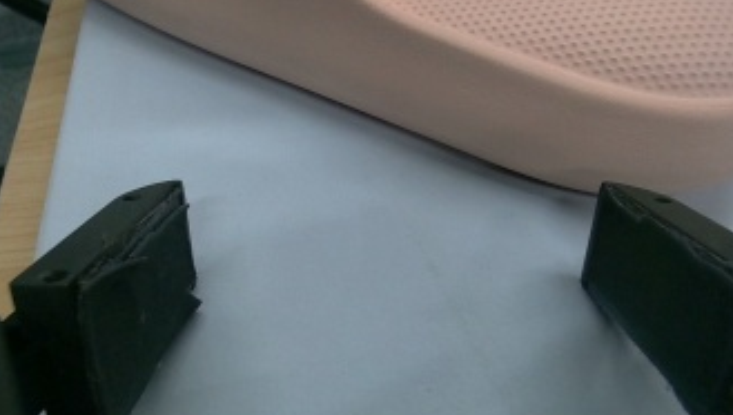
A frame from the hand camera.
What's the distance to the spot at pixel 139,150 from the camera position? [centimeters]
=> Approximately 12.9 centimeters.
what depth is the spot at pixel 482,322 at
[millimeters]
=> Approximately 103 millimeters.
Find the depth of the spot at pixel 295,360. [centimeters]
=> Approximately 9.8 centimeters.
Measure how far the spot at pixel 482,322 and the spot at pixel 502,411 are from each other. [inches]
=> Approximately 0.7 inches.
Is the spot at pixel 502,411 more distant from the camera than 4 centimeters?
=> Yes.
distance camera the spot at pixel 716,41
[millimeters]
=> Approximately 101 millimeters.
